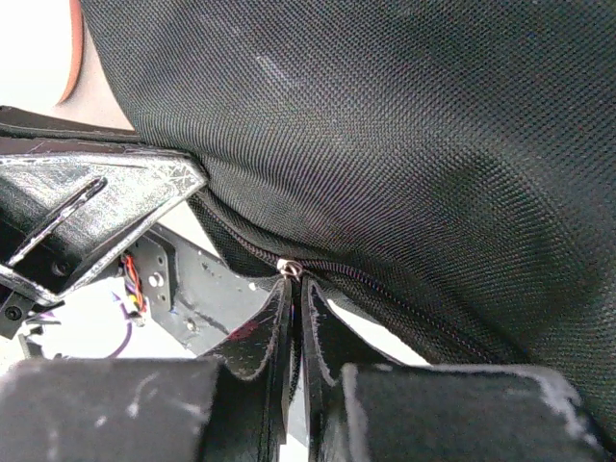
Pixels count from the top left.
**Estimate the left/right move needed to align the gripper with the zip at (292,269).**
left by 0.1 inches

